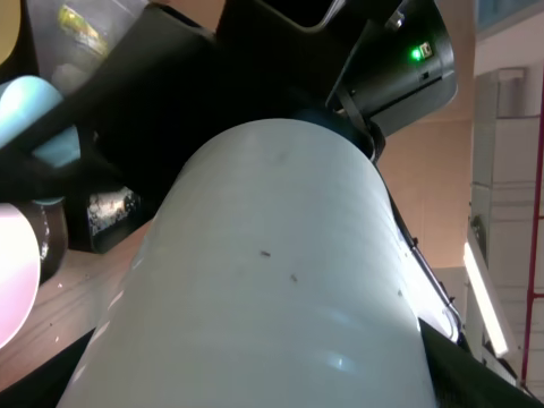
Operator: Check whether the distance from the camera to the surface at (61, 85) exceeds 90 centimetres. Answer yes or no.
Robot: No.
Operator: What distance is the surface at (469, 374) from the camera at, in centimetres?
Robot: That's 6.4 centimetres.
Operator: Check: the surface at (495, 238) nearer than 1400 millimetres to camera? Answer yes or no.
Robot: No.
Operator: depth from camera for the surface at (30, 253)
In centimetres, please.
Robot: Roughly 31.7 centimetres from the viewpoint.
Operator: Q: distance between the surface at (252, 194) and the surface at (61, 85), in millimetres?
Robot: Just about 430 millimetres.
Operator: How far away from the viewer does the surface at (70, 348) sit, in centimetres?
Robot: The camera is 7.0 centimetres from the surface at (70, 348).
